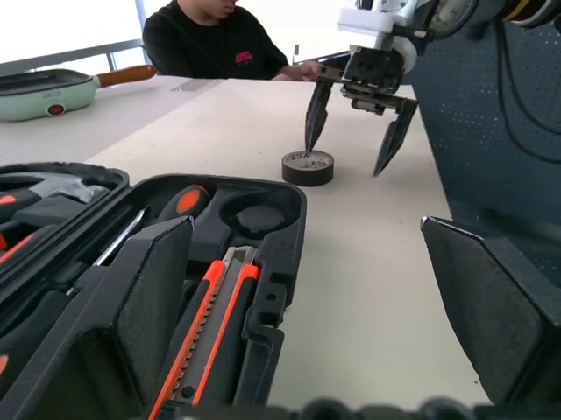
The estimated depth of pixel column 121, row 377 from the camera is 6.4 cm.
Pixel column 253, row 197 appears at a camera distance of 27.3 cm.
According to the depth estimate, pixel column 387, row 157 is 32.2 cm from the camera.
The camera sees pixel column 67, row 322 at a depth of 6.3 cm.
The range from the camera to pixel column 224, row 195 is 27.1 cm.
